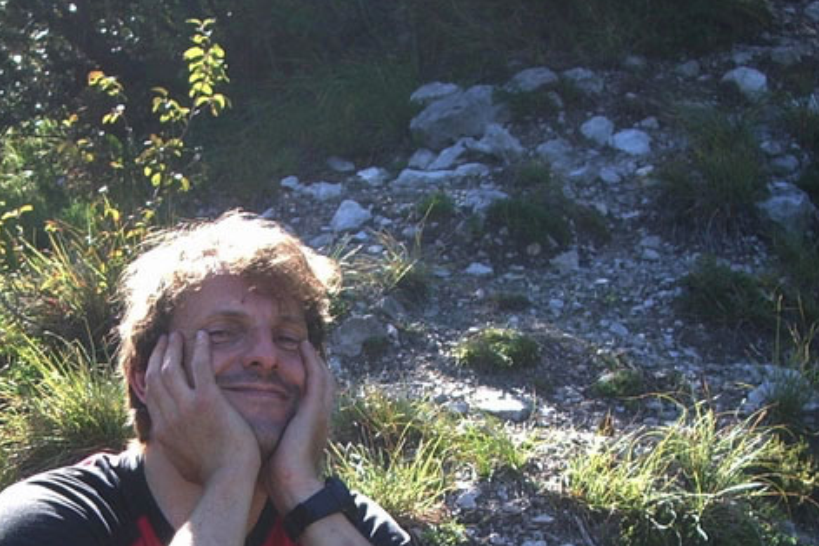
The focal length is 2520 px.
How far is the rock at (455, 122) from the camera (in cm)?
620.0
